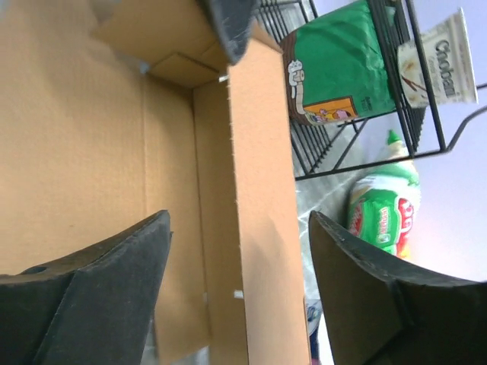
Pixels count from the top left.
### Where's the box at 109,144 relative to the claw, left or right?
Left.

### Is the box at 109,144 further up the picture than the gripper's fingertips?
Yes.

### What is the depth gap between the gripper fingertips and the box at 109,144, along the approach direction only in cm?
Roughly 6.6 centimeters.

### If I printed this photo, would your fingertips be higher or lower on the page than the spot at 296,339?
Higher.

